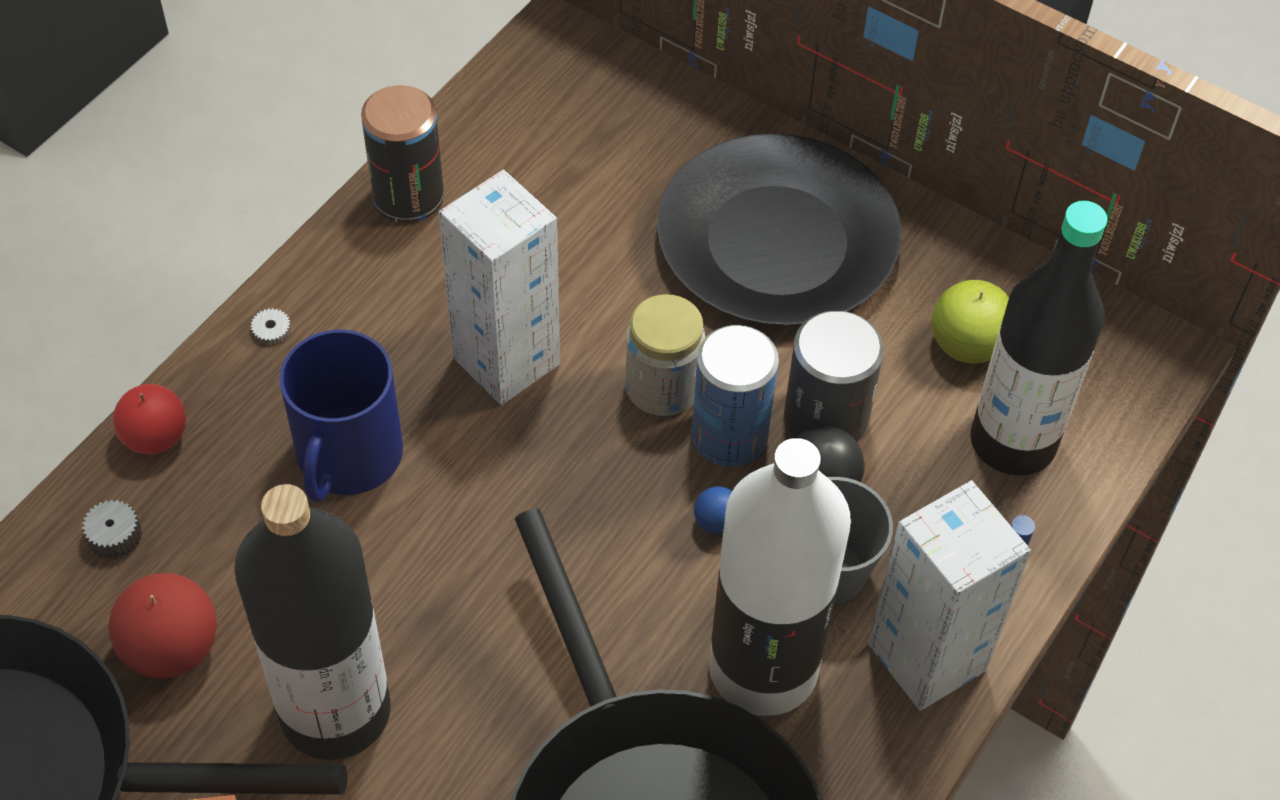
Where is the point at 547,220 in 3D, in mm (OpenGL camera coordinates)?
(-74, 143, -1578)

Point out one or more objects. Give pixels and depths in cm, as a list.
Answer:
- bottle (1042, 352): 154.9 cm

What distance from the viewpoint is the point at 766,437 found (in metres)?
1.685

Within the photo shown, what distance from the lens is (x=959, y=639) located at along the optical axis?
4.884 ft

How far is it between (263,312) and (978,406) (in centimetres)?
63.2

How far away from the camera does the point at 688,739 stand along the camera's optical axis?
1.541 m

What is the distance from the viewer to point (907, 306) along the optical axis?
179.3 cm

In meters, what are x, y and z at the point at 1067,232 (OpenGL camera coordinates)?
(0.317, 0.124, -1.470)

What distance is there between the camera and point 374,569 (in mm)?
1631

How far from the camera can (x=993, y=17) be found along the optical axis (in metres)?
1.668

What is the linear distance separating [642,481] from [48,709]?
51.3 centimetres

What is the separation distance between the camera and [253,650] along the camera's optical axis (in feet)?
5.207

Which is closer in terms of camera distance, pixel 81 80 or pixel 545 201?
pixel 545 201

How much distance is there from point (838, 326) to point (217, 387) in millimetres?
541

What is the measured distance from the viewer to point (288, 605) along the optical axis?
1338 millimetres

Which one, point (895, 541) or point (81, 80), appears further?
point (81, 80)

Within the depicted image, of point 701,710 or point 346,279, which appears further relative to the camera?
point 346,279

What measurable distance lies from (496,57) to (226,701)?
0.720m
